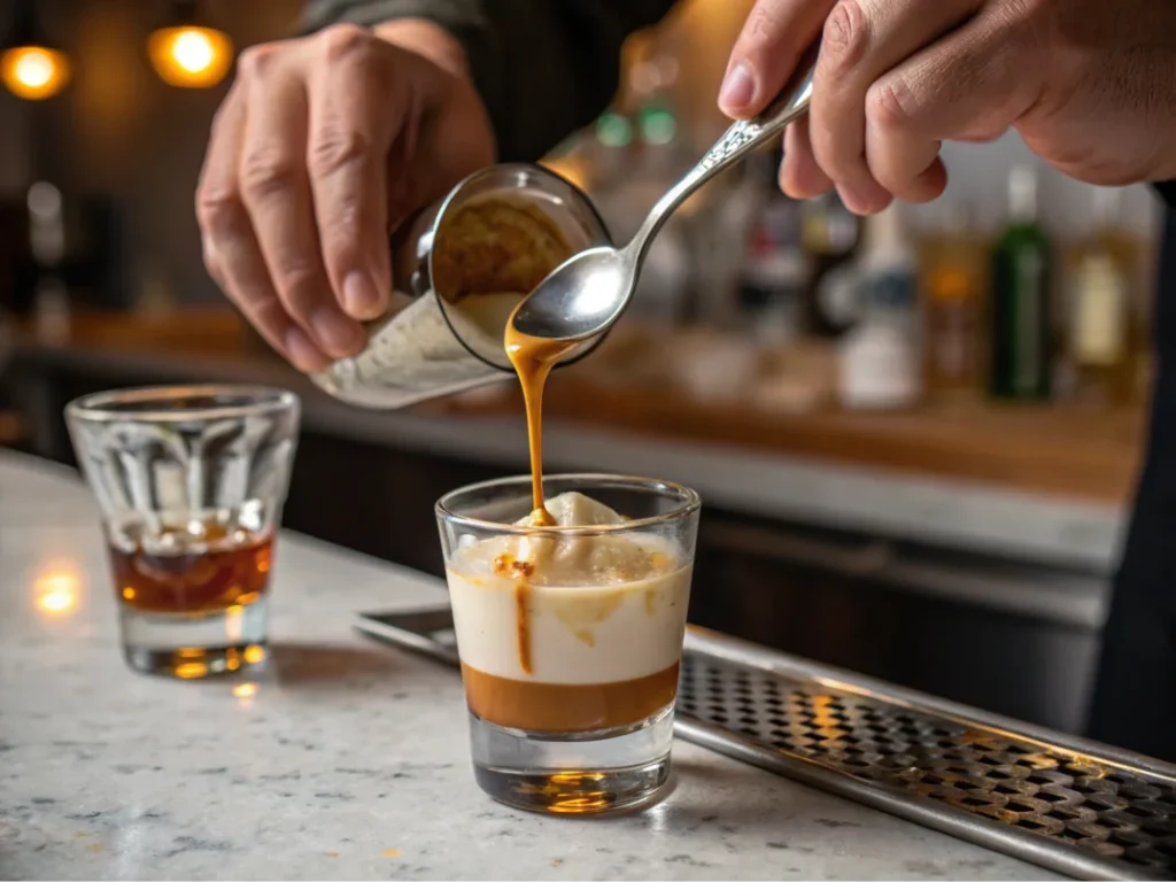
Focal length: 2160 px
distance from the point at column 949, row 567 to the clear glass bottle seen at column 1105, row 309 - 0.46 metres
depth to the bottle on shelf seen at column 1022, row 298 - 2.69 metres
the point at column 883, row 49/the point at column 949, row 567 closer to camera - The point at column 883, row 49
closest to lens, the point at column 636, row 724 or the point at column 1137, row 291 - The point at column 636, row 724
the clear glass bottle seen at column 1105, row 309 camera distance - 2.62 metres
